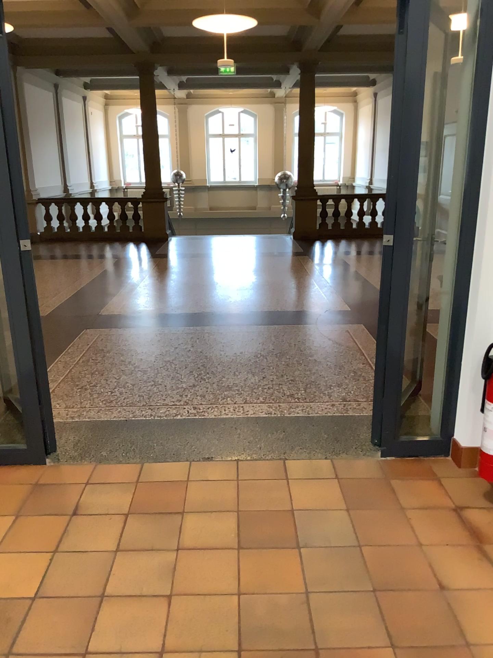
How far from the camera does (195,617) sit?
6.34ft

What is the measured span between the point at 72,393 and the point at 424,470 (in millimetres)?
2395

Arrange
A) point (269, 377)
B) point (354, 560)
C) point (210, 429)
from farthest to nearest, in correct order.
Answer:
point (269, 377), point (210, 429), point (354, 560)

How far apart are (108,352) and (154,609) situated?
2924mm

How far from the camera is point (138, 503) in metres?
2.56

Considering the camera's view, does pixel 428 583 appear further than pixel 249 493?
No

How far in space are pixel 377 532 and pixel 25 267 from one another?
6.68 feet

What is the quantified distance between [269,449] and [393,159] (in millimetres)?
1658

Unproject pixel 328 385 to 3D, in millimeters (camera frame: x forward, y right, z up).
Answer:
(3953, 604, -462)

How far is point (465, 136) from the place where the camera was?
2.68m

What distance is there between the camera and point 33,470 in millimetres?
2848

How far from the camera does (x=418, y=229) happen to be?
2.69 metres

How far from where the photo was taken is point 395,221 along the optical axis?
263 centimetres

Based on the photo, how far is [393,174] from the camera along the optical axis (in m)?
2.62

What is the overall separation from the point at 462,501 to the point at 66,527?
182cm

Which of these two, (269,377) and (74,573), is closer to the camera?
(74,573)

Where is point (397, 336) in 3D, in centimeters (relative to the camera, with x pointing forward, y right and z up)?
(275, 77, -8)

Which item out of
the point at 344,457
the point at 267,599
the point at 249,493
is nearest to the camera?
the point at 267,599

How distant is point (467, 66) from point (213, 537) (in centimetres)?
243

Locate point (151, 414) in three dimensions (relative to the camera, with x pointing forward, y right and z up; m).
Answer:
(3.51, -0.61, -0.59)

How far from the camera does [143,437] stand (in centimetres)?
320

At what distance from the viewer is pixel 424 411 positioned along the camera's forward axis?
3240mm

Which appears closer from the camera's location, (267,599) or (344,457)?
(267,599)
